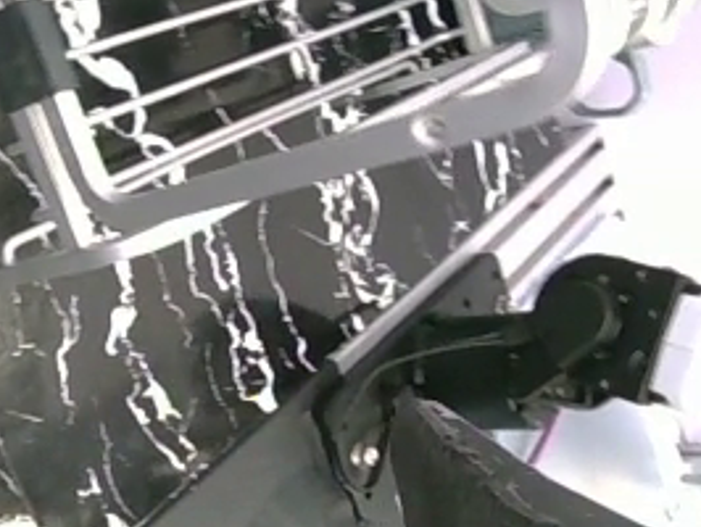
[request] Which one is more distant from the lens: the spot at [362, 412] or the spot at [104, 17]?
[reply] The spot at [362, 412]
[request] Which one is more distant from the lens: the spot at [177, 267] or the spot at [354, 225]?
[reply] The spot at [354, 225]
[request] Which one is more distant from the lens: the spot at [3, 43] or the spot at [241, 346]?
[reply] The spot at [241, 346]
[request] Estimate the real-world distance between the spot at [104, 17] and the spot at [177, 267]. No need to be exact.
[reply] 11 centimetres
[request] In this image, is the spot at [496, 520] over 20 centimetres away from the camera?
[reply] Nope
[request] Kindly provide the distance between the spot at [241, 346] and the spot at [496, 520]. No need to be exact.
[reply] 38 centimetres
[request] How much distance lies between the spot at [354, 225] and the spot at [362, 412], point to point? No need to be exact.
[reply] 10 centimetres
